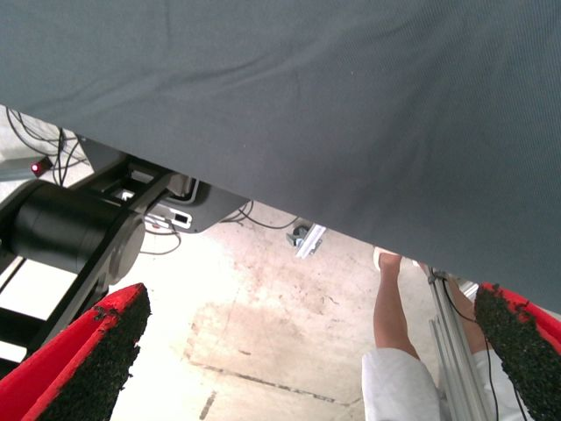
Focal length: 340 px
Need depth of the surface at <459, 20> from the camera. Tell me briefly. The range from the camera to the surface at <459, 20> is 16 centimetres.
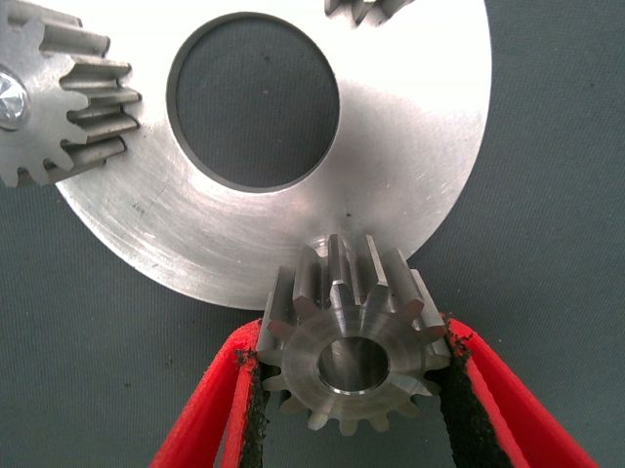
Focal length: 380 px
Need depth of the surface at <1, 280> from the camera. Tell me briefly. The range from the camera to the surface at <1, 280> is 14 centimetres.
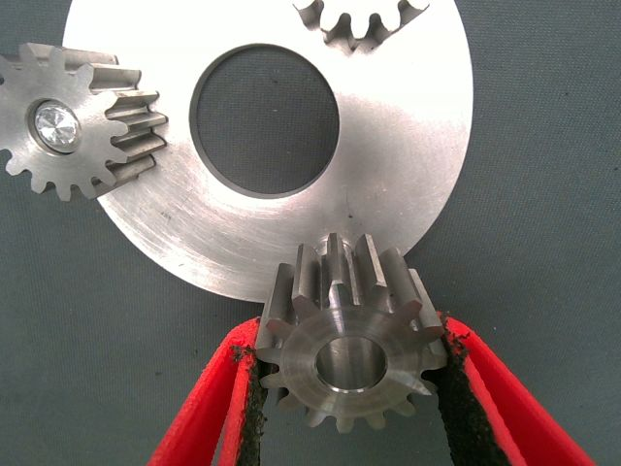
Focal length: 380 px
Need depth of the surface at <440, 87> from the camera. Tell me briefly. The range from the camera to the surface at <440, 87> is 12 centimetres.
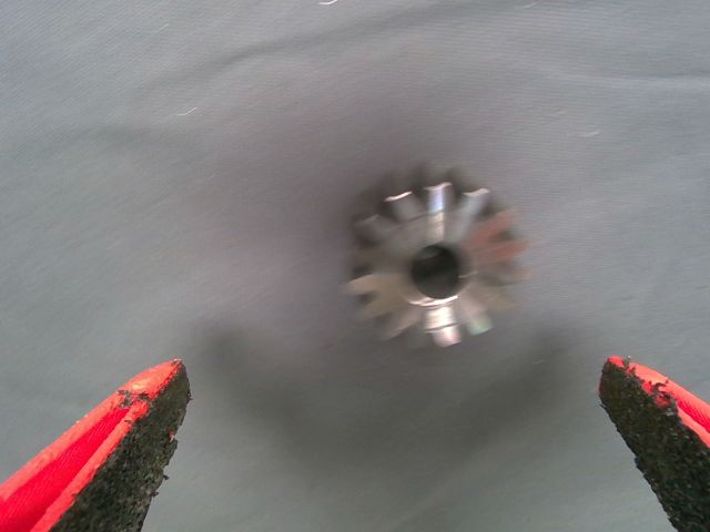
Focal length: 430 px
Need depth of the surface at <214, 40> from the camera. Tell me briefly. The range from the camera to the surface at <214, 40> is 10 centimetres.
